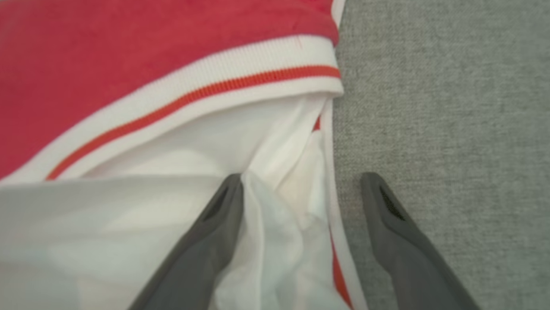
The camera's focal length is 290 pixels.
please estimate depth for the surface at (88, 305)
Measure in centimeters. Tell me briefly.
Seen from the camera, the surface at (88, 305) lies at a depth of 9.3 cm.
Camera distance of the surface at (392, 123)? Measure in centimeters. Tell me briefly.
The surface at (392, 123) is at a depth of 9.6 cm.
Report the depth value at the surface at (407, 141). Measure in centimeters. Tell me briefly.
The surface at (407, 141) lies at roughly 9.4 cm from the camera.
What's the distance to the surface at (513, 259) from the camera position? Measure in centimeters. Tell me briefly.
The surface at (513, 259) appears at a camera distance of 8.4 cm.
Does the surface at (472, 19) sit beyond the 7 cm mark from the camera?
yes
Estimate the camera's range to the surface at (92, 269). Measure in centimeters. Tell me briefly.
From where the picture was taken, the surface at (92, 269) is about 9.3 cm away.
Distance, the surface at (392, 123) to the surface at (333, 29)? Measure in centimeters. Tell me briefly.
From the surface at (392, 123) to the surface at (333, 29) it is 3.8 cm.
